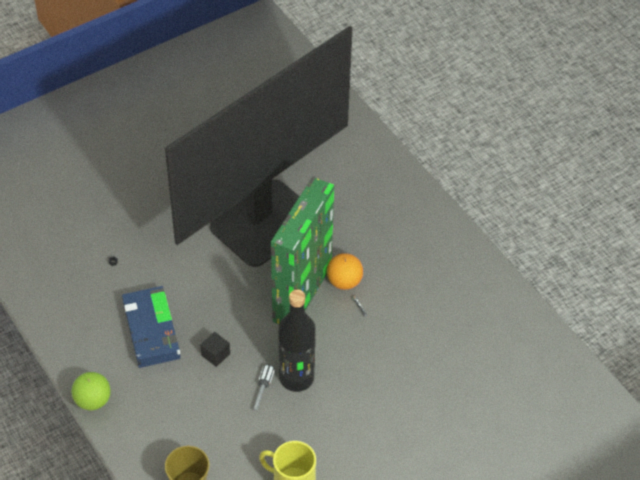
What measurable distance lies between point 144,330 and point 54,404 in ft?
2.75

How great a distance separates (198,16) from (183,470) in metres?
1.29

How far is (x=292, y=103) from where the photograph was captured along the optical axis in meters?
3.07

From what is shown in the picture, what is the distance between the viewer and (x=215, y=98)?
355.5 centimetres

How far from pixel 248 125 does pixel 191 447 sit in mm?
677

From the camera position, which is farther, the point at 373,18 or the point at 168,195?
the point at 373,18

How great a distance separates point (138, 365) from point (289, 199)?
22.08 inches

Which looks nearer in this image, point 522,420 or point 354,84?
point 522,420

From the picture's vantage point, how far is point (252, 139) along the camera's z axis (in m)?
3.04

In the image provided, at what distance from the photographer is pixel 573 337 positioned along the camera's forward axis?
3141mm

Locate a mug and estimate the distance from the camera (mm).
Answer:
(291,461), 2908 mm

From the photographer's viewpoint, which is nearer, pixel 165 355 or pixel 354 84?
pixel 165 355

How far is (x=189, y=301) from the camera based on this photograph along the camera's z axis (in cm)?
318.2

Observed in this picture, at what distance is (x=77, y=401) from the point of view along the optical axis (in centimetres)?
296.9

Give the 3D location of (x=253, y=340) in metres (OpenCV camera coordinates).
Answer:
(-0.145, 0.219, 3.123)

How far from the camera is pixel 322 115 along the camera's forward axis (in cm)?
319.3

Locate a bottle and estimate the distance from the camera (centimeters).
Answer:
[296, 346], 290.5 centimeters

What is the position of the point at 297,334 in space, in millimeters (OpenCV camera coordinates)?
(-45, 191, 2886)

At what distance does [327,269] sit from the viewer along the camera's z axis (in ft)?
10.44
